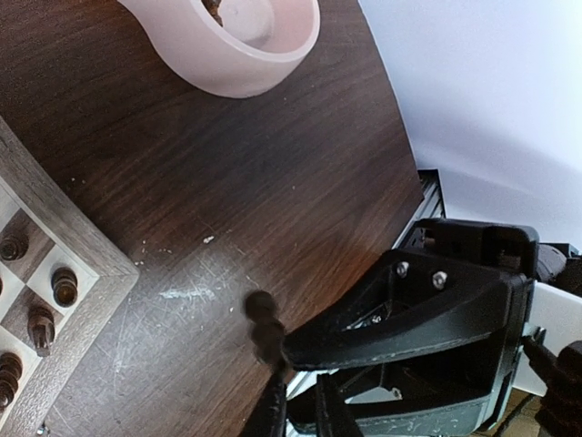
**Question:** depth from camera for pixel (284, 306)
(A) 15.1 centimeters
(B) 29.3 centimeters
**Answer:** B

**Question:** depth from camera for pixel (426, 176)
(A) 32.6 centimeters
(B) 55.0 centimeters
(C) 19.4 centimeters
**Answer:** B

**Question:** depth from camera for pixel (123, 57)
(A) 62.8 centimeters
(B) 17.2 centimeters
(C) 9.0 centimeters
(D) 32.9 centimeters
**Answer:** B

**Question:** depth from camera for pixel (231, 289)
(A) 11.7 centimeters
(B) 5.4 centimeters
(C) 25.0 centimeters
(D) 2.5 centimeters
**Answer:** C

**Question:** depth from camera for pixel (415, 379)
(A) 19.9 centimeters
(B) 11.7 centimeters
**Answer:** B

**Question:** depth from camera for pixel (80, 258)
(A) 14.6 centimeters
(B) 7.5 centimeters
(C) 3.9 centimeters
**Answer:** A

